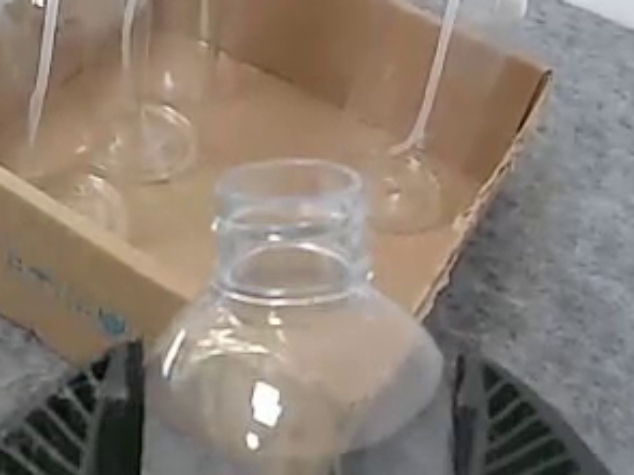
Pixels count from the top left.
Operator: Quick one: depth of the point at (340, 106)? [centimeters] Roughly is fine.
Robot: 36 cm
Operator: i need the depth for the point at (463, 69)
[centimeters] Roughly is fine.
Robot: 30 cm
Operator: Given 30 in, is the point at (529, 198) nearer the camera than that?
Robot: yes
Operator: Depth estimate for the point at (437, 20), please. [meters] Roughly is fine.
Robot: 0.29 m
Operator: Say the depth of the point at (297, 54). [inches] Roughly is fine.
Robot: 14 in
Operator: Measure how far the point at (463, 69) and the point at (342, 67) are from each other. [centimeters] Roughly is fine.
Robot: 6 cm
